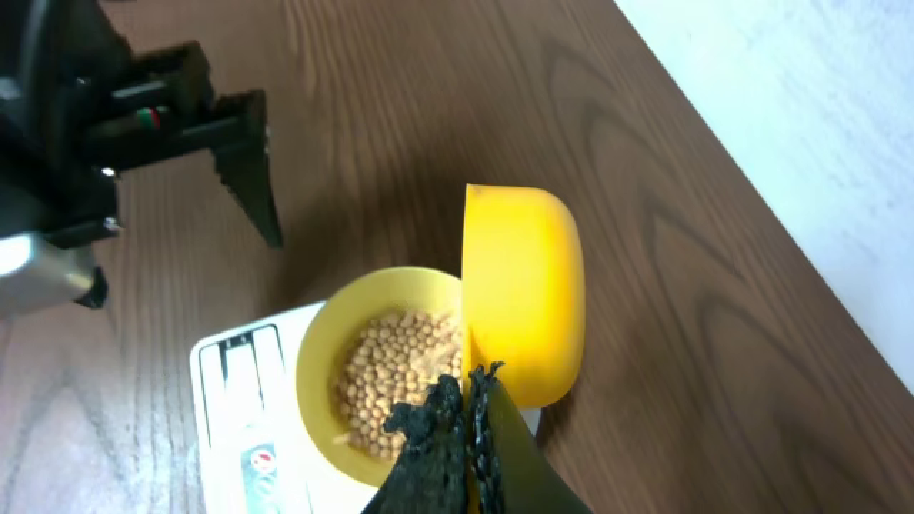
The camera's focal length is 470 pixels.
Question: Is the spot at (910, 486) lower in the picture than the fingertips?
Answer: Yes.

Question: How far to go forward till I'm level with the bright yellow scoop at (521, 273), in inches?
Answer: 1.2 inches forward.

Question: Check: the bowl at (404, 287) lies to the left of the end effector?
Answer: Yes

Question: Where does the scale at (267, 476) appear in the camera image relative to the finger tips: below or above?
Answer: In the camera image, the scale at (267, 476) is below the finger tips.

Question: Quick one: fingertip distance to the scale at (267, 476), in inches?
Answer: About 9.3 inches straight-line.

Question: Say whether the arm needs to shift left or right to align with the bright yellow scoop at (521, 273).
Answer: right

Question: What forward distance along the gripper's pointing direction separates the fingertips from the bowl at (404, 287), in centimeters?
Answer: 17.4 centimeters ahead.

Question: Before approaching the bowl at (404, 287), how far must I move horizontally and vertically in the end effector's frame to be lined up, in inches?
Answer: It's 1.2 inches left and 2.5 inches down in the gripper's frame.

